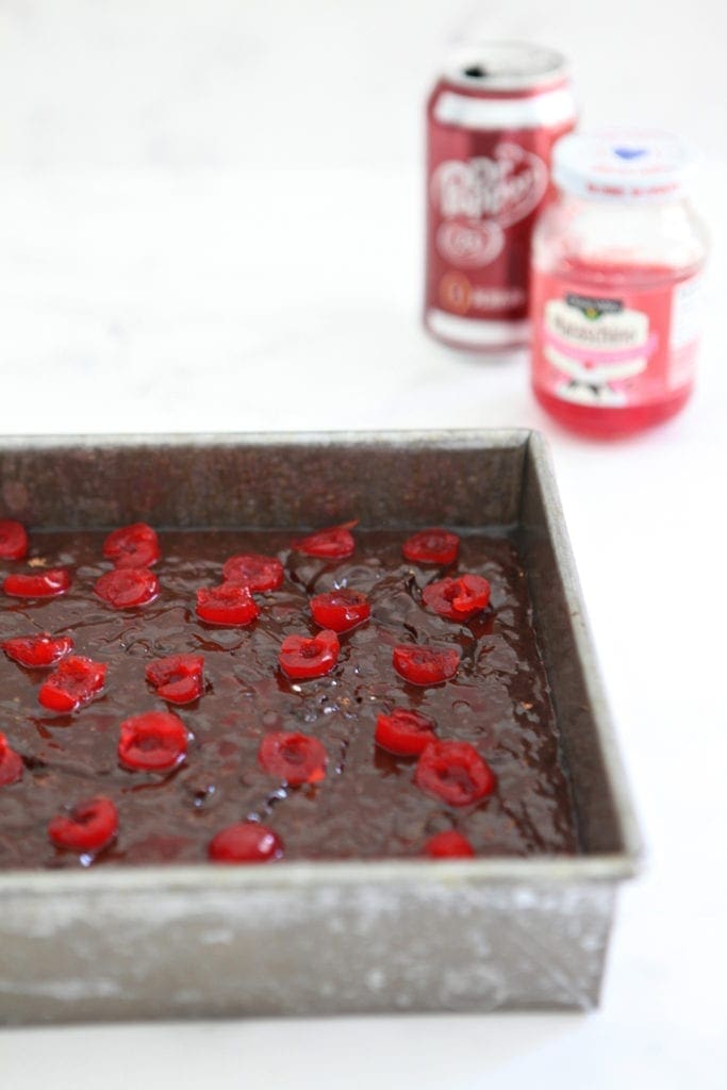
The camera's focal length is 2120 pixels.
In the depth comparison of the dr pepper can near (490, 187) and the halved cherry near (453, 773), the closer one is the halved cherry.
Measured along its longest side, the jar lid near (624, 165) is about 5.1 cm.
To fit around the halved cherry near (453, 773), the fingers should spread 1.8 cm.
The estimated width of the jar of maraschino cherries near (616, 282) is 6.2 cm.
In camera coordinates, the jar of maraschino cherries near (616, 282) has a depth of 76.7 cm.
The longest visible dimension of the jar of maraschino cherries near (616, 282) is 11.3 cm.
